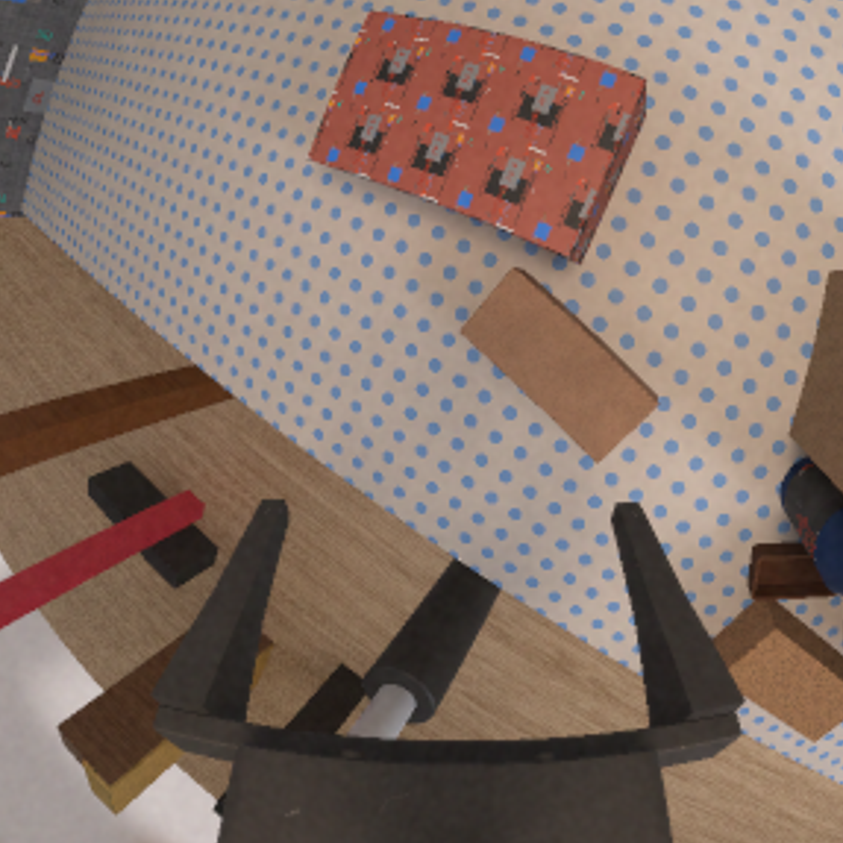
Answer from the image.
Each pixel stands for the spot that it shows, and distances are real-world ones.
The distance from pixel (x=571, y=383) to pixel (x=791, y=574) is 25 centimetres.
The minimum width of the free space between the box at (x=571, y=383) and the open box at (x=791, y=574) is 15 centimetres.
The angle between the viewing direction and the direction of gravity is 28 degrees.
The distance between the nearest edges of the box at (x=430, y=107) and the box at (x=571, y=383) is 2 centimetres.
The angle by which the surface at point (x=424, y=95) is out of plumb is 90 degrees.
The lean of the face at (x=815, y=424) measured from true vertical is 0 degrees.
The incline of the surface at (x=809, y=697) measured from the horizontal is 0 degrees.
